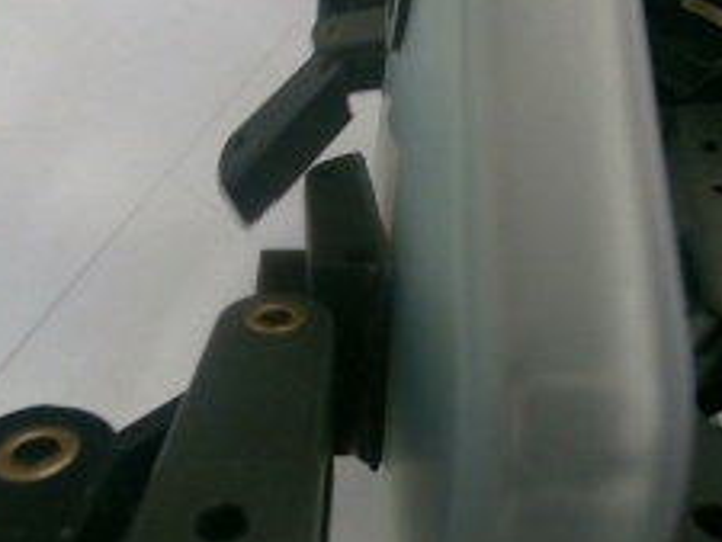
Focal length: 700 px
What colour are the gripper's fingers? The gripper's fingers are black.
Depth estimate for the case at [524, 258], please. 5.8 centimeters
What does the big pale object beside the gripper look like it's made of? Translucent plastic
Measure how far the spot at [162, 110] and the case at [524, 258] are from each other. 31.3 centimeters
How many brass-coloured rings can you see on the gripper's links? Two
Can you tell how far the spot at [88, 319] is from the camera? 25.5 centimeters
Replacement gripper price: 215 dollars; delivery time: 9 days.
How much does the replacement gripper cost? The replacement gripper costs 215 dollars.
From this vantage point, how far off is the spot at [219, 1]? 41.9 centimeters
